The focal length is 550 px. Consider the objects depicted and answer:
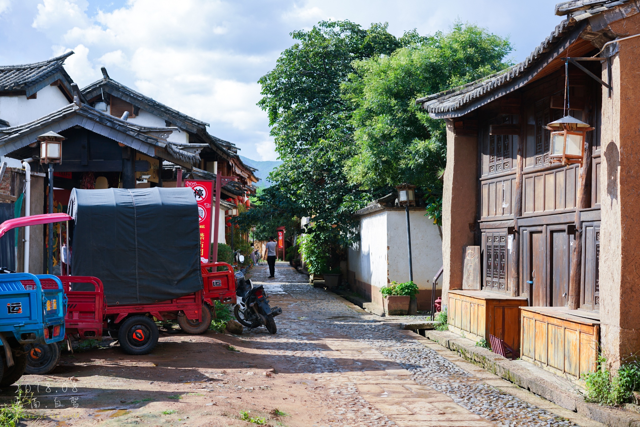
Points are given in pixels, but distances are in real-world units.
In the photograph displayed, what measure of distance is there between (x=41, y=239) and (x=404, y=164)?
30.8 ft

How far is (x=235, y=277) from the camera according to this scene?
12.5 m

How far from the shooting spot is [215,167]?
2281cm

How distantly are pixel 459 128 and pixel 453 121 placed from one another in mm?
234

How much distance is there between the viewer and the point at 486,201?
12094 mm

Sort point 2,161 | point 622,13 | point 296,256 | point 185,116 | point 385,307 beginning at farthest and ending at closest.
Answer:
1. point 296,256
2. point 185,116
3. point 385,307
4. point 2,161
5. point 622,13

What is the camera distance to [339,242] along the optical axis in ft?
71.3

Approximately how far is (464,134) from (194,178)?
351 inches

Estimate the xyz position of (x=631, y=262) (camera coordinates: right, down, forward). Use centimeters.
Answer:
(378, 59, 667)

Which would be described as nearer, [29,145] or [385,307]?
[29,145]

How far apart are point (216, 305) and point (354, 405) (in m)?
6.92

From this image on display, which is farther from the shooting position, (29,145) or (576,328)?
(29,145)

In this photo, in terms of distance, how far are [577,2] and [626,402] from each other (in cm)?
485

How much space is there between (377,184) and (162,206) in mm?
8956

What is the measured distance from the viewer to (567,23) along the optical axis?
23.2ft

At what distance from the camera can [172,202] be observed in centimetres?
957

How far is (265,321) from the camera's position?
1225 cm

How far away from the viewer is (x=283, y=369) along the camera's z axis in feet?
29.3

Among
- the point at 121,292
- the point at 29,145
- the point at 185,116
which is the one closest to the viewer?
the point at 121,292

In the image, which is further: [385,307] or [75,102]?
[385,307]

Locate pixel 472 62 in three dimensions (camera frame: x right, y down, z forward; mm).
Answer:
(4300, -4256, 15523)

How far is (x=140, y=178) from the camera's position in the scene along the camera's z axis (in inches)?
550

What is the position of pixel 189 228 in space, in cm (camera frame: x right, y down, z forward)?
(-227, 26, 953)
